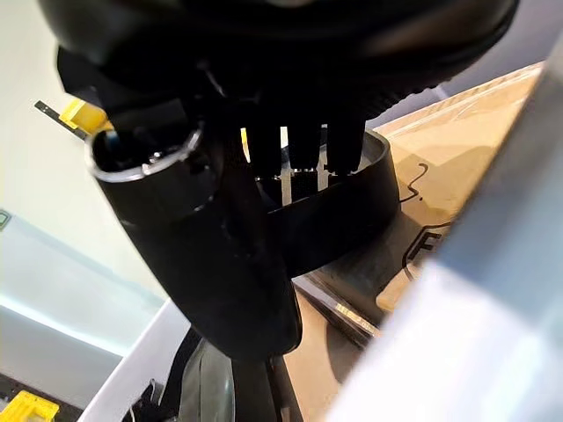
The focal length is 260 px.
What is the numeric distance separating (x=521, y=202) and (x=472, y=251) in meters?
0.017

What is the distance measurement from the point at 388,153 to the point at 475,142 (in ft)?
0.296

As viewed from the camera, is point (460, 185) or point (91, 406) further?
point (91, 406)

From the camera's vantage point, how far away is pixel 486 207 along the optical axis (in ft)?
0.214

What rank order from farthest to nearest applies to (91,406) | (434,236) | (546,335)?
(91,406)
(434,236)
(546,335)

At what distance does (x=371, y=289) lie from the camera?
107 mm

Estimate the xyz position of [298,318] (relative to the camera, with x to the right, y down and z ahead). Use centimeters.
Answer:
(0.7, 3.5, 9.1)

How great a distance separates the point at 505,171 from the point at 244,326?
88mm

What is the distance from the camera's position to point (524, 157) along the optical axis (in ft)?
0.256

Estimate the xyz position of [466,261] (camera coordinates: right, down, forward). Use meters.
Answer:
(0.043, 0.010, 0.061)

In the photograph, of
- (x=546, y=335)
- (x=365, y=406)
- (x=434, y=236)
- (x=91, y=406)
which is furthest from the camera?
(x=91, y=406)

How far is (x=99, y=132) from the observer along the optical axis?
6.2 cm

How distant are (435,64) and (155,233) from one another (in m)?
0.069

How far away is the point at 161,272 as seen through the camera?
0.227ft

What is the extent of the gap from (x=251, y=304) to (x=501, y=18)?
0.086m

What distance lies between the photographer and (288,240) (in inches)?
3.50

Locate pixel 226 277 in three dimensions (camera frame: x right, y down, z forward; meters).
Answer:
(-0.014, 0.016, 0.070)

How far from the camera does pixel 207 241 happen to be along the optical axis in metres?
0.064

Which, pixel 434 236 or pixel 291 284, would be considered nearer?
pixel 291 284

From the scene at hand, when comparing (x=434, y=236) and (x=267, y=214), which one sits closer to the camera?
(x=267, y=214)

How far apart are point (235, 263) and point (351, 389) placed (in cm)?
5.5

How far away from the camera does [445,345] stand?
0.187 ft

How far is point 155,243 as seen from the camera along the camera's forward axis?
63 mm
